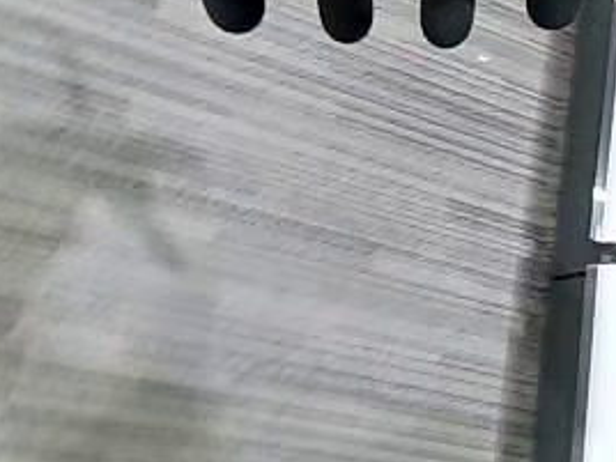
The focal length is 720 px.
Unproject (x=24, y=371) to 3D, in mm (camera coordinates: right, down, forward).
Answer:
(-205, 103, 590)

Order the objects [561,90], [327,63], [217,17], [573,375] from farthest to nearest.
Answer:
[561,90] → [327,63] → [573,375] → [217,17]

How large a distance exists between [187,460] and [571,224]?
15.74 inches

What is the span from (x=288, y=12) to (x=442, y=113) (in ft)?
0.581

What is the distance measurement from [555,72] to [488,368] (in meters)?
0.331

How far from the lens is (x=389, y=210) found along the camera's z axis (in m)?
0.677

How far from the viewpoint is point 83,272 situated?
23.94 inches

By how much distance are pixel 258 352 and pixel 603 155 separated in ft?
1.143

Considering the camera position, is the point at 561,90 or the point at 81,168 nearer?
the point at 81,168

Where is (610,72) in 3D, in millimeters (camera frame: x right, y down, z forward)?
(285, -150, 636)

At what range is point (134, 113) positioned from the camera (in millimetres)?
632

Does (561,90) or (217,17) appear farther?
(561,90)

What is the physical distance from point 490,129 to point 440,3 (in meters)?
0.575

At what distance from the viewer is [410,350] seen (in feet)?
2.174

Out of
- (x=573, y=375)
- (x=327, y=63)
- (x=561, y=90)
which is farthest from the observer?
(x=561, y=90)

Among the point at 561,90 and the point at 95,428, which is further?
the point at 561,90

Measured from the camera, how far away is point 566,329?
2.046 feet

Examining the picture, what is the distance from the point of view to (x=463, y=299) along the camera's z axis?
683 millimetres

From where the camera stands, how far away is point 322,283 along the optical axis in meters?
0.651

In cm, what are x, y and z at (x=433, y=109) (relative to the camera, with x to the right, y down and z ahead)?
(12.5, -12.2, 70.4)

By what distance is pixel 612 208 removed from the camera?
0.578 meters

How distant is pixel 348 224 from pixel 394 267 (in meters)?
0.060

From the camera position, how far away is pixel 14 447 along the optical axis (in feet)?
1.909
